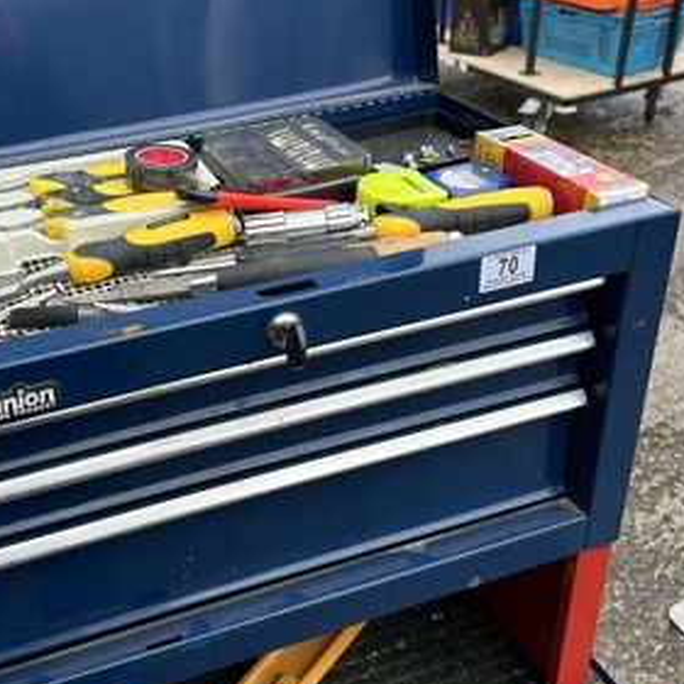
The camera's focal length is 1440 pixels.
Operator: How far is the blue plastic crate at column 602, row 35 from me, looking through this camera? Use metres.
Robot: 3.8
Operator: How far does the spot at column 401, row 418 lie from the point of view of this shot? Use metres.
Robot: 1.6
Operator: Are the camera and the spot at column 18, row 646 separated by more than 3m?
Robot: no
